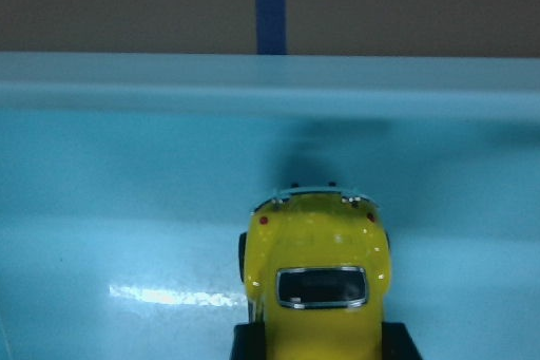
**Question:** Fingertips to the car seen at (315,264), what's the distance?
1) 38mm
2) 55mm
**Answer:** 1

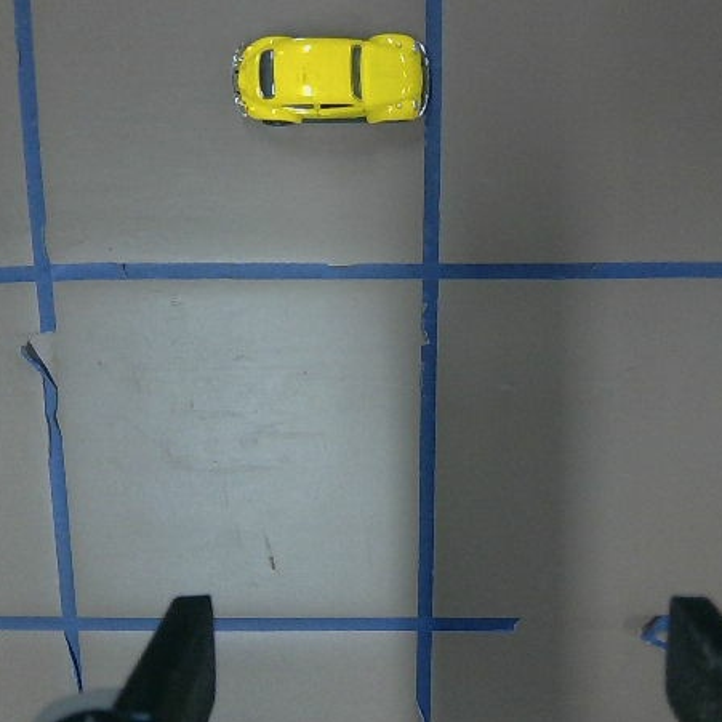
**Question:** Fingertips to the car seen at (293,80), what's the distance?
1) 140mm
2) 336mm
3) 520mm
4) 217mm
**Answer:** 2

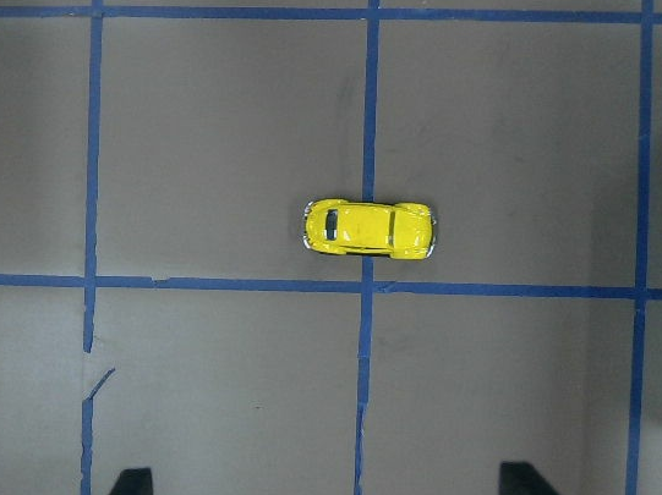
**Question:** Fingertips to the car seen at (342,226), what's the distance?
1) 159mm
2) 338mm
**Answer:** 2

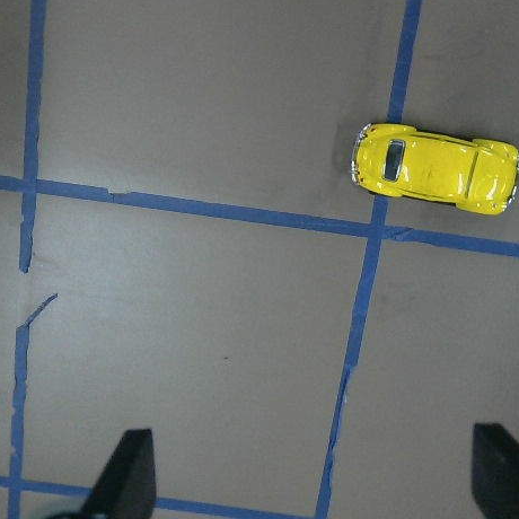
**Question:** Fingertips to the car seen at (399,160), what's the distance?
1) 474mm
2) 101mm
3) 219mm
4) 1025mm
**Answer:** 3

